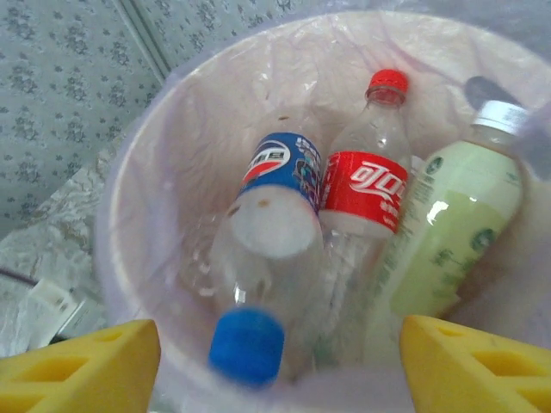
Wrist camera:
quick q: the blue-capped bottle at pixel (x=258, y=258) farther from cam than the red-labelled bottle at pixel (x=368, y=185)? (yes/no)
No.
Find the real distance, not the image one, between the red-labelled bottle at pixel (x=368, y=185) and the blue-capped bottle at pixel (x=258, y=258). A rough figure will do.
Around 10 cm.
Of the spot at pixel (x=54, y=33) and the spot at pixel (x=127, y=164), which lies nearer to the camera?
The spot at pixel (x=127, y=164).
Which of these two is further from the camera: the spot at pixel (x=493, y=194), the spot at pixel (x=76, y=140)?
The spot at pixel (x=76, y=140).
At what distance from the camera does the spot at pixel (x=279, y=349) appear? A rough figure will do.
Around 14 cm.
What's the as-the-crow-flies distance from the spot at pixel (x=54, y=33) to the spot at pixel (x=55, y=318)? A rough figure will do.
Around 52 cm.
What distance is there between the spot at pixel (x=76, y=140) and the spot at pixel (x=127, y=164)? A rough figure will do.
Around 59 cm.
